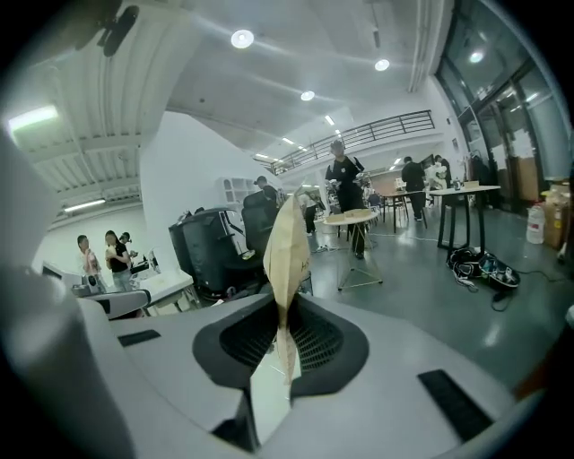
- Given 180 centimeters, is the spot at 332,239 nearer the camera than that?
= no
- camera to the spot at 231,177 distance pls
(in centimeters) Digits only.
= 304.0
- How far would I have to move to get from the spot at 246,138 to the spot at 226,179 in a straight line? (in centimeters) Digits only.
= 551.9
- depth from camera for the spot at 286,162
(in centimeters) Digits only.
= 716.3
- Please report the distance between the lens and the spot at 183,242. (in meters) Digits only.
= 1.577
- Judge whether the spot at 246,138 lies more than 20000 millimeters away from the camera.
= no
